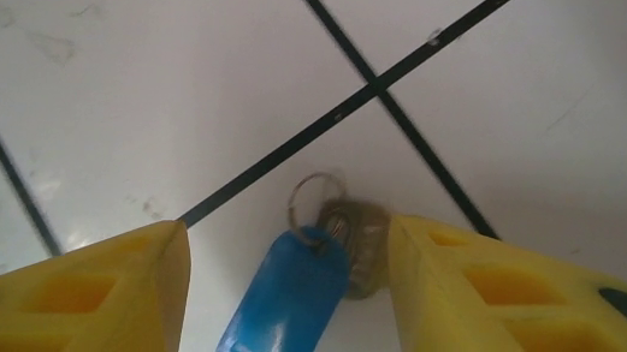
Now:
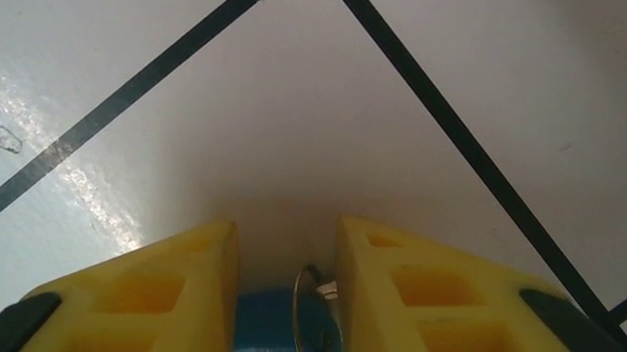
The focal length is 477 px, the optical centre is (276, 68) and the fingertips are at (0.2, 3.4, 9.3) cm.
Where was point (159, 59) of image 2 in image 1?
[258, 164]
